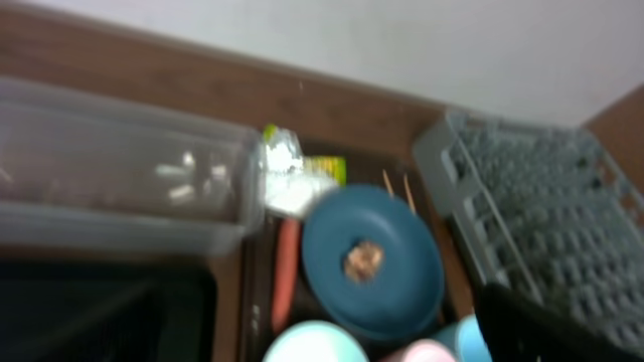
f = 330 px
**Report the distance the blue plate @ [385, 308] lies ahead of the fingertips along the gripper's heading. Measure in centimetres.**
24.4 centimetres or so.

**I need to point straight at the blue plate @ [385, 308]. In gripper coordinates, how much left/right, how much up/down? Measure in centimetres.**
You'd move 8.2 centimetres right and 26.9 centimetres down.

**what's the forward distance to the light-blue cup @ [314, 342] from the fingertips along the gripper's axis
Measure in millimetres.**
Around 165 millimetres to go.

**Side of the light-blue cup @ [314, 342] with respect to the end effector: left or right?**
Left.

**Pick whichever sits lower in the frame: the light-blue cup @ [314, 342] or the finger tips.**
The light-blue cup @ [314, 342] is lower in the frame.

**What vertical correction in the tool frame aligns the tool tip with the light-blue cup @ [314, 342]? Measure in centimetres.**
Go 23.4 centimetres down.

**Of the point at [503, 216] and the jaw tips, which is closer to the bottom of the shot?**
The jaw tips are closer to the bottom edge than the point at [503, 216].

